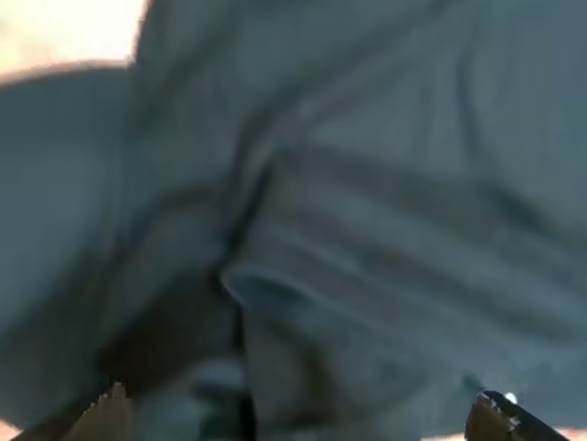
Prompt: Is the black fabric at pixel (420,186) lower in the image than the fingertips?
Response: No

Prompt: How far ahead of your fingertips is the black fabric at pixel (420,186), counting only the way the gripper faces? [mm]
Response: 143 millimetres

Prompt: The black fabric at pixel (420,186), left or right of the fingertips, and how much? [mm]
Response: Right 53 millimetres

